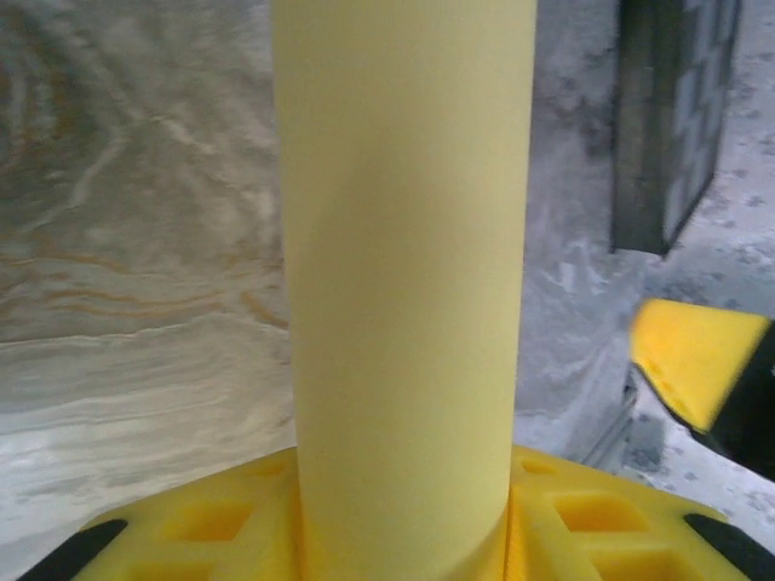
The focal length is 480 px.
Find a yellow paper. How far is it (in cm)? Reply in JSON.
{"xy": [402, 97], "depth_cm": 5.2}
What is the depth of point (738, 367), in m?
0.204
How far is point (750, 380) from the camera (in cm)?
20.5
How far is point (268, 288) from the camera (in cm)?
14.8
